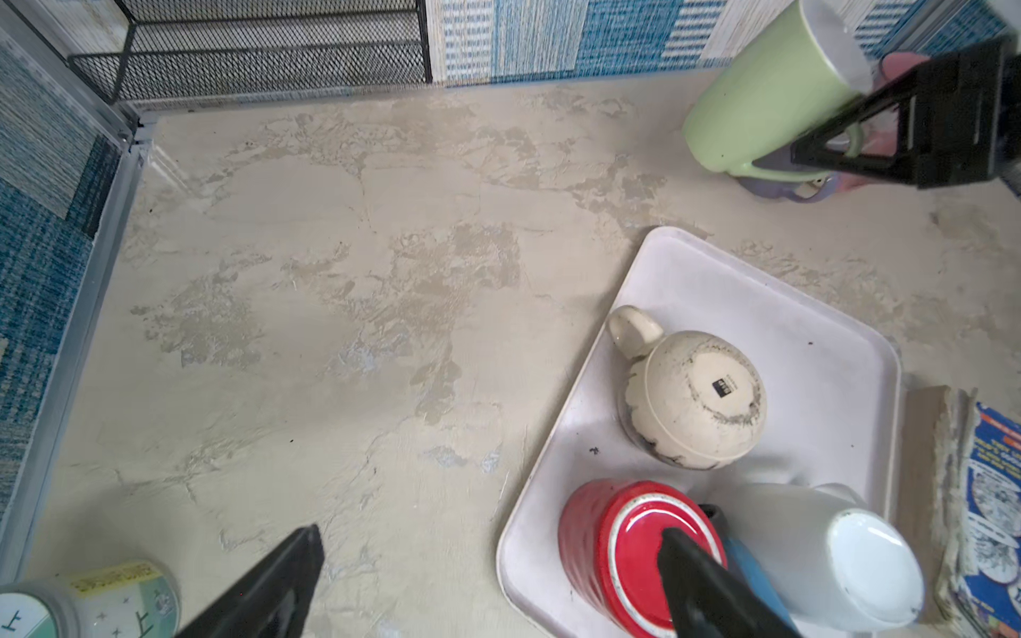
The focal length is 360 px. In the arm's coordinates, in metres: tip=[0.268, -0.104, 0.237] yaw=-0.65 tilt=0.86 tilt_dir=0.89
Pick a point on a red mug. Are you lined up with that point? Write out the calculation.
Red mug: pixel (618, 514)
Spot straight below the gripper: (477, 481)
Offset right in the picture ≈ 0.087 m
Offset up in the picture ≈ -0.017 m
Picture right, in the arm's axes = (cos(yaw), sin(yaw)) = (cos(-0.65), sin(-0.65)) = (0.796, -0.605)
Picture up, in the arm's axes = (-sin(yaw), cos(yaw)) = (0.605, 0.796)
Move = offset right × picture right + offset up × picture up = 0.087 × (0.796, -0.605) + (-0.017) × (0.605, 0.796) = (0.059, -0.066) m
Goal = tip + move = (0.268, -0.104) + (0.059, -0.066) = (0.327, -0.170) m
Length of the move = √(0.059² + (-0.066)²) = 0.089 m
Lined up (within 0.02 m)? 0.089 ≥ 0.02, so no
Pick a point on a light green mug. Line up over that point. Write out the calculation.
Light green mug: pixel (799, 72)
Spot straight below the gripper: (477, 481)
Offset right in the picture ≈ 0.216 m
Offset up in the picture ≈ 0.240 m
Picture right, in the arm's axes = (cos(yaw), sin(yaw)) = (cos(-0.65), sin(-0.65)) = (0.796, -0.605)
Picture up, in the arm's axes = (-sin(yaw), cos(yaw)) = (0.605, 0.796)
Move = offset right × picture right + offset up × picture up = 0.216 × (0.796, -0.605) + 0.240 × (0.605, 0.796) = (0.317, 0.060) m
Goal = tip + move = (0.268, -0.104) + (0.317, 0.060) = (0.585, -0.044) m
Length of the move = √(0.317² + 0.060²) = 0.323 m
Lined up to begin with (within 0.02 m)? 0.323 ≥ 0.02, so no
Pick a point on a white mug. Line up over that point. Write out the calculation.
White mug: pixel (835, 556)
Spot straight below the gripper: (477, 481)
Offset right in the picture ≈ 0.202 m
Offset up in the picture ≈ -0.036 m
Picture right, in the arm's axes = (cos(yaw), sin(yaw)) = (cos(-0.65), sin(-0.65)) = (0.796, -0.605)
Picture up, in the arm's axes = (-sin(yaw), cos(yaw)) = (0.605, 0.796)
Move = offset right × picture right + offset up × picture up = 0.202 × (0.796, -0.605) + (-0.036) × (0.605, 0.796) = (0.139, -0.151) m
Goal = tip + move = (0.268, -0.104) + (0.139, -0.151) = (0.407, -0.255) m
Length of the move = √(0.139² + (-0.151)²) = 0.205 m
Lined up to begin with (within 0.02 m)? 0.205 ≥ 0.02, so no
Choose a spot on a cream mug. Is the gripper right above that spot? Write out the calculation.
Cream mug: pixel (693, 410)
Spot straight below the gripper: (477, 481)
Offset right in the picture ≈ 0.149 m
Offset up in the picture ≈ 0.042 m
Picture right, in the arm's axes = (cos(yaw), sin(yaw)) = (cos(-0.65), sin(-0.65)) = (0.796, -0.605)
Picture up, in the arm's axes = (-sin(yaw), cos(yaw)) = (0.605, 0.796)
Move = offset right × picture right + offset up × picture up = 0.149 × (0.796, -0.605) + 0.042 × (0.605, 0.796) = (0.144, -0.057) m
Goal = tip + move = (0.268, -0.104) + (0.144, -0.057) = (0.412, -0.161) m
Length of the move = √(0.144² + (-0.057)²) = 0.155 m
Lined up (within 0.02 m)? 0.155 ≥ 0.02, so no
